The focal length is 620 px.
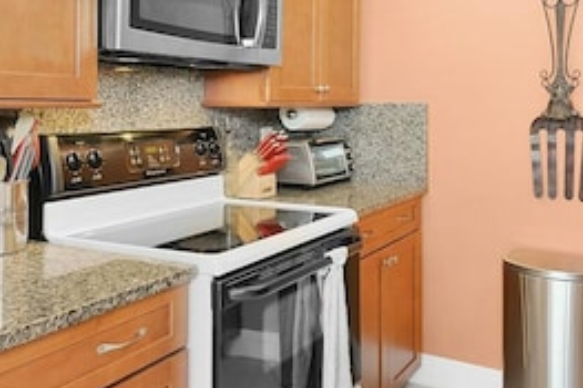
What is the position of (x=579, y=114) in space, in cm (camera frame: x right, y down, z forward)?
(120, -33, 244)

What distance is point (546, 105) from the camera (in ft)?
8.21

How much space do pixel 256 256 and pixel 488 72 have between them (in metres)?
1.58

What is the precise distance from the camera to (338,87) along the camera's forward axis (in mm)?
2799

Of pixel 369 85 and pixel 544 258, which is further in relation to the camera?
pixel 369 85

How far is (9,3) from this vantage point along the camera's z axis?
55.8 inches

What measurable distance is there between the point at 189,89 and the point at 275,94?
34 cm

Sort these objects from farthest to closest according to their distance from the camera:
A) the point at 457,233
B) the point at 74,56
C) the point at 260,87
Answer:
the point at 457,233
the point at 260,87
the point at 74,56

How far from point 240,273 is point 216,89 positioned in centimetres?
109

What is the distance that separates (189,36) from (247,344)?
35.1 inches

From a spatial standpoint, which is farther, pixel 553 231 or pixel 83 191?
pixel 553 231

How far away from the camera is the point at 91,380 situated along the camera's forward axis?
4.18ft

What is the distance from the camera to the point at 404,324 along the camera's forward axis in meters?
2.76

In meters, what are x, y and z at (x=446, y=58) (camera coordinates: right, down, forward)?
(0.72, -0.63, 2.75)

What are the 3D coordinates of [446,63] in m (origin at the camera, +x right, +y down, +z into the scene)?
(0.72, -0.61, 2.75)

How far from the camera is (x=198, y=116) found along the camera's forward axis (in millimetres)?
2477

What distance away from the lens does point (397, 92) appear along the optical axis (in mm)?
2906

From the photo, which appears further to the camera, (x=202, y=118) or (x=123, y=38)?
(x=202, y=118)

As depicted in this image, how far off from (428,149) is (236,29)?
47.6 inches

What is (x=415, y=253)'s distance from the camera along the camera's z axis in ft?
9.28

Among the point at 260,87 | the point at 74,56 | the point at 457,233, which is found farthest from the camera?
the point at 457,233

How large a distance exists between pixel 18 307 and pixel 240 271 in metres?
0.51

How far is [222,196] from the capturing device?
8.01ft
